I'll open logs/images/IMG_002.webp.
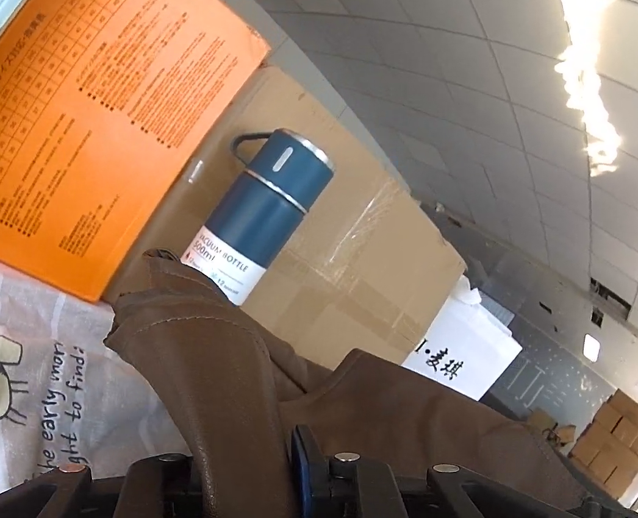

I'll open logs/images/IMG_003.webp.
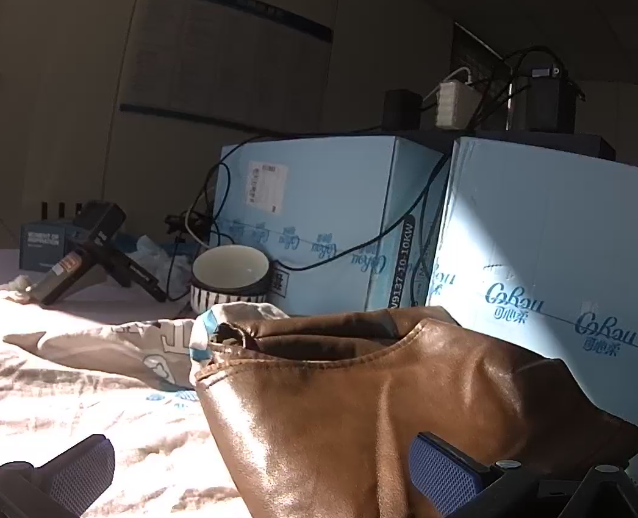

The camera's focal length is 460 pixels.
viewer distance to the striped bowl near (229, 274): 611 millimeters
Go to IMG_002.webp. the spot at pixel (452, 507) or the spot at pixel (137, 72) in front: the spot at pixel (452, 507)
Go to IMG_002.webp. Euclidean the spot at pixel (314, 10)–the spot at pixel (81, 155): 3512 millimeters
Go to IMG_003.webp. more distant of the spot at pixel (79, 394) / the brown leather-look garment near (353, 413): the spot at pixel (79, 394)
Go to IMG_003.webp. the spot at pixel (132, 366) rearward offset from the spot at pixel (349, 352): 47 millimeters
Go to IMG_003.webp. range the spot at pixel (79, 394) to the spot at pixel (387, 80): 3025 millimeters
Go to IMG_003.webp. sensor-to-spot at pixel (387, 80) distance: 2940 millimeters
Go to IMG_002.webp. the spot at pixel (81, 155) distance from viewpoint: 311 millimeters
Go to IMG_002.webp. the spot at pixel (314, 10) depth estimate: 3259 millimeters
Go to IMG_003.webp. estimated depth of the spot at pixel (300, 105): 2608 millimeters
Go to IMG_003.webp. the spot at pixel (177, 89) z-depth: 2177 millimeters
